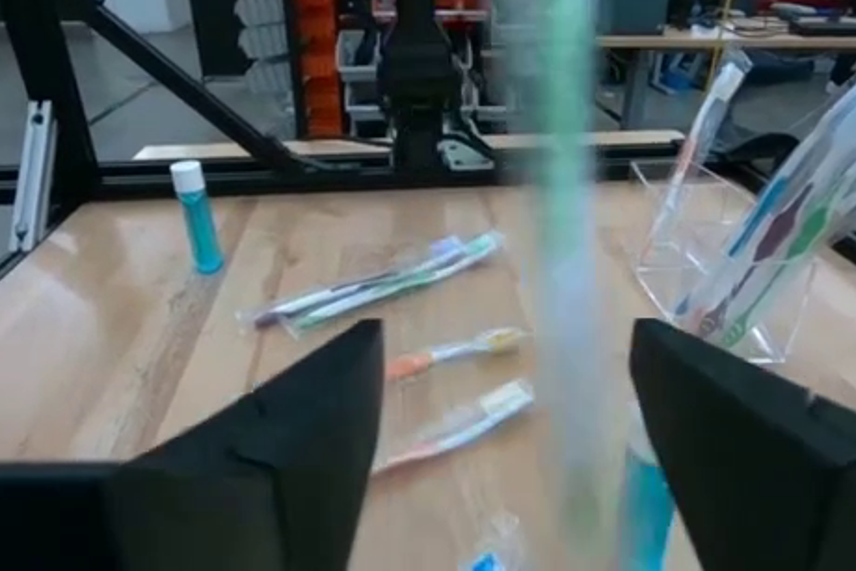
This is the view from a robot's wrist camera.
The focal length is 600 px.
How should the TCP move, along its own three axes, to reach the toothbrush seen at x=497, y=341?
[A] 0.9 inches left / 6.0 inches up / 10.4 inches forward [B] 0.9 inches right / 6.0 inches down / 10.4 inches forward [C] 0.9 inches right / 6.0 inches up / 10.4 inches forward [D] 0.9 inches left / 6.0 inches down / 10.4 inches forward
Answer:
[B]
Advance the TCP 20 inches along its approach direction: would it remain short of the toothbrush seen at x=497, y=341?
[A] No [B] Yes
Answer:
[A]
